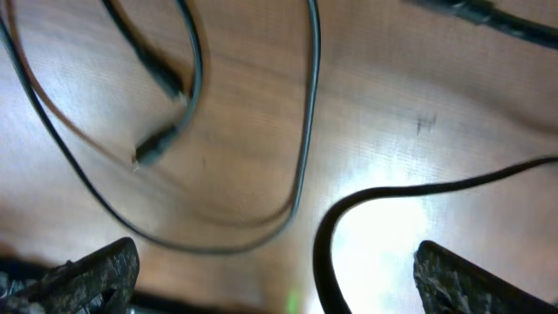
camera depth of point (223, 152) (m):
0.238
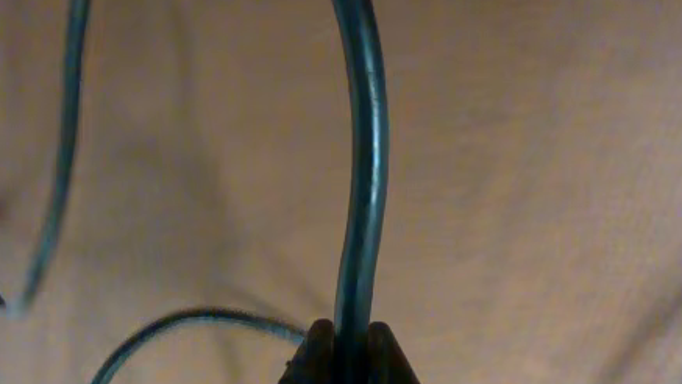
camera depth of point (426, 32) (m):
0.179
